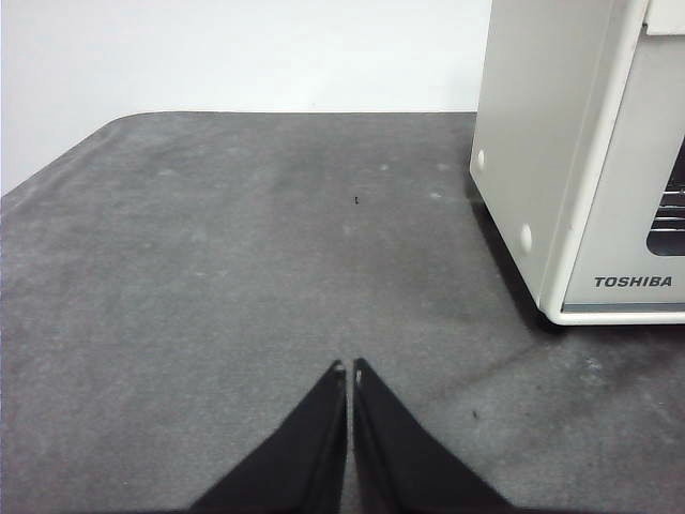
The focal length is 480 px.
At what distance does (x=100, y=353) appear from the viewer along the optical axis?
295 mm

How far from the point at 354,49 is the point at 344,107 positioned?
78mm

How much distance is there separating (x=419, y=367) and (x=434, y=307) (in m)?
0.057

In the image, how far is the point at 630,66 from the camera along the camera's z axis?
0.196 m

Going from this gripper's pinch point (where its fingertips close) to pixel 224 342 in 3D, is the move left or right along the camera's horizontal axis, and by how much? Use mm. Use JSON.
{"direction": "left", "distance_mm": 78}

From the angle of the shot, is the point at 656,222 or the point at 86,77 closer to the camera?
the point at 656,222

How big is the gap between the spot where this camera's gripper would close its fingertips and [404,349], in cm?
16.7

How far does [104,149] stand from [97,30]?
6.90 inches

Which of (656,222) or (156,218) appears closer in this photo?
(656,222)

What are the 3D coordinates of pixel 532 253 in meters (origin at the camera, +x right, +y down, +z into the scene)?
(0.107, -0.003, 0.286)

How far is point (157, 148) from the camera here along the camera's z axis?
589 mm

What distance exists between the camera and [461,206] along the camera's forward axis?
451 mm

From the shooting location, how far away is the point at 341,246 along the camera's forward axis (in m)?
0.393

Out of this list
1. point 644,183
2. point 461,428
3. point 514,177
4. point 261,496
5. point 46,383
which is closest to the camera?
point 261,496

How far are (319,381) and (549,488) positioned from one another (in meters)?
0.168

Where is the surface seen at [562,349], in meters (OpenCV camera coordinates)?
(0.127, 0.055, 0.292)

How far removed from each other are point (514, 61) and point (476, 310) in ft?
0.532

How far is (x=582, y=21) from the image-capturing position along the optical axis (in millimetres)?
219

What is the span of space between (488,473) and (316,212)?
10.92 inches

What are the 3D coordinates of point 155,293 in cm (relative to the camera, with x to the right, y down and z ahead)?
(-13.7, 2.6, 34.3)

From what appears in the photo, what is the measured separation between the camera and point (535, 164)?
0.279m

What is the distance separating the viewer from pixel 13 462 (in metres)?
0.233

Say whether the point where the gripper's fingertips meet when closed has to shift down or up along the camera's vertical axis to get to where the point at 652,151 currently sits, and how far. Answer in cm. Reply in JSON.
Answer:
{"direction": "up", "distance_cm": 7.4}

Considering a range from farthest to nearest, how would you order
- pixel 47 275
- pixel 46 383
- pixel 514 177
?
pixel 47 275
pixel 514 177
pixel 46 383

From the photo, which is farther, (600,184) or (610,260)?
(610,260)

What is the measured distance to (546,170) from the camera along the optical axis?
0.864ft

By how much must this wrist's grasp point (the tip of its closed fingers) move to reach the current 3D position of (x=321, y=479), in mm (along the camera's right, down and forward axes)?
(-4, 7, -58)
